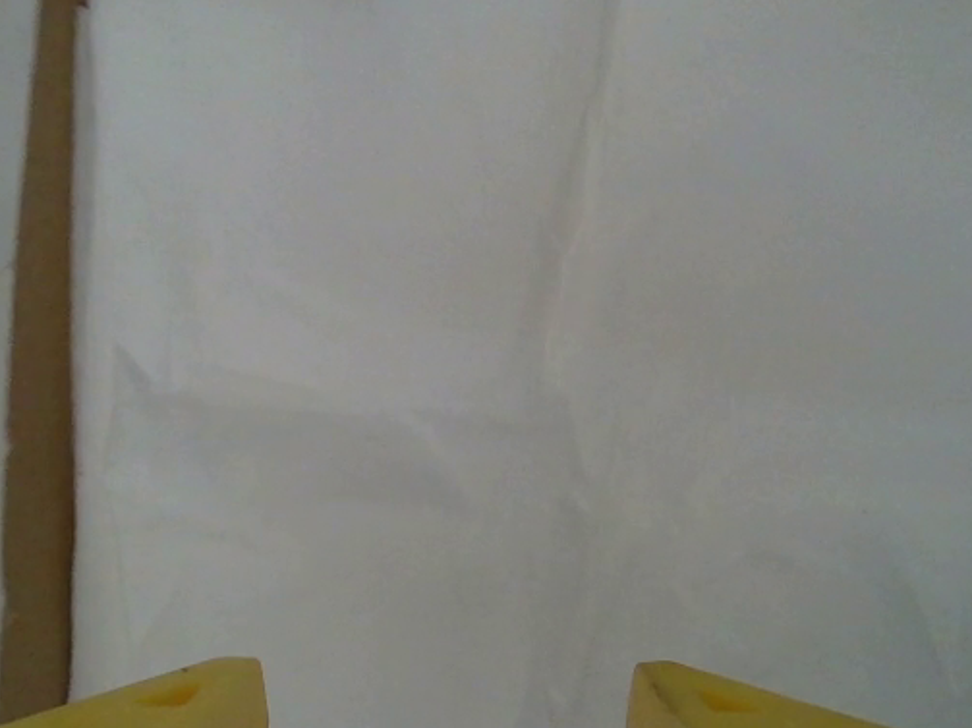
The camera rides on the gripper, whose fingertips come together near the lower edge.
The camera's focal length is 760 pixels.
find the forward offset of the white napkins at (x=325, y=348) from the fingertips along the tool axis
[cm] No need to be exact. About 7 cm, forward only.
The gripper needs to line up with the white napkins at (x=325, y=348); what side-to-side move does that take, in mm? That's 24 mm left.
